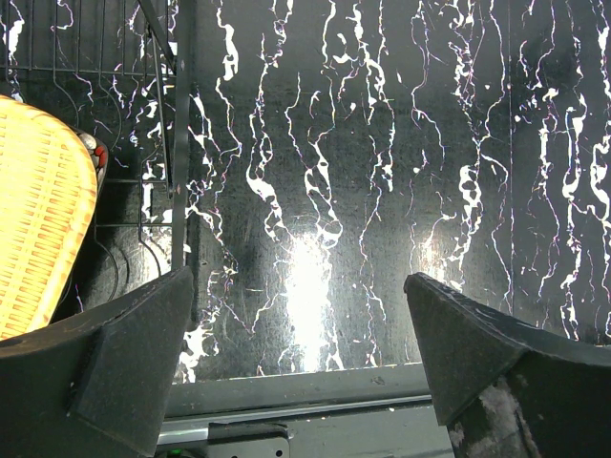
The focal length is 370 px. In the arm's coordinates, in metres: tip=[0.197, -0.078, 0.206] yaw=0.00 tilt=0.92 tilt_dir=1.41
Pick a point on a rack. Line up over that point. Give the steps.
Rack: at (92, 62)
Going straight down, the gripper lands at: (260, 260)
Gap right in the image ≈ -0.148 m
Gap up in the image ≈ 0.170 m
Image right, in the arm's axes = (cos(yaw), sin(yaw)) = (cos(0.00), sin(0.00)) = (1.000, 0.000)
Image up, in the arm's axes = (-sin(yaw), cos(yaw)) = (0.000, 1.000)
Move = gap right · image right + gap up · image up = -0.148 · (1.000, 0.000) + 0.170 · (0.000, 1.000) = (-0.148, 0.170) m
Target = tip + move = (0.197, -0.078) + (-0.148, 0.170) = (0.049, 0.092) m
Length of the move = √((-0.148)² + 0.170²) = 0.225 m
Lined up already (within 0.02 m)? 0.225 ≥ 0.02, so no
